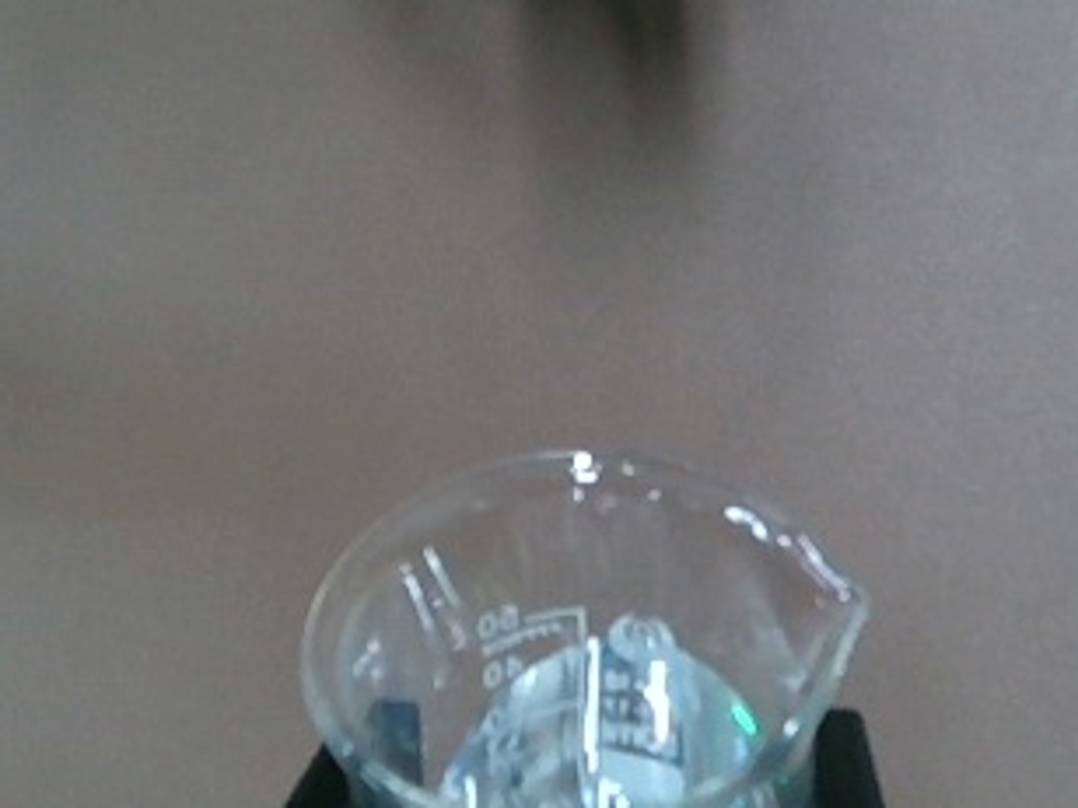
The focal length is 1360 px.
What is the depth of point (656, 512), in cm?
19.0
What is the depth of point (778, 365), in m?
0.328
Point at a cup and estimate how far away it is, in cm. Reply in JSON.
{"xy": [575, 659], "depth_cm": 15.5}
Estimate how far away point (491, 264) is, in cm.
34.9
